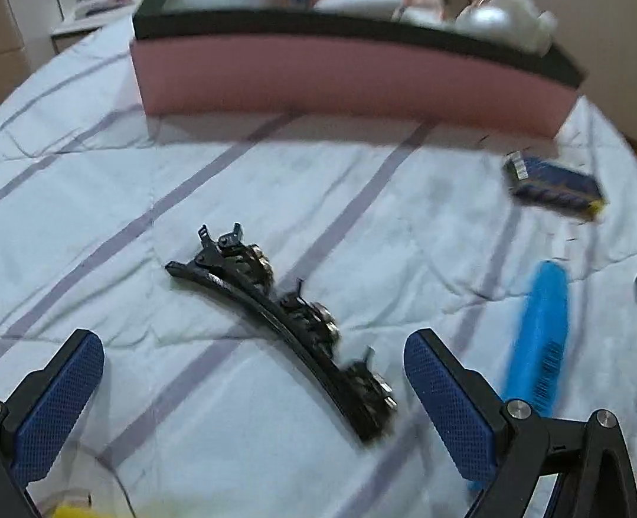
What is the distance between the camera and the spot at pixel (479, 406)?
It's roughly 0.076 m from the lens.
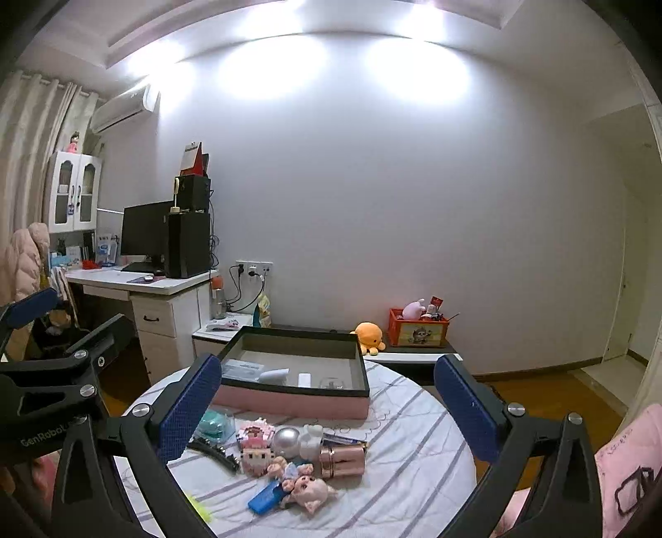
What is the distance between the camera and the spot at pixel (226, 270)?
It's roughly 1.568 m from the lens.
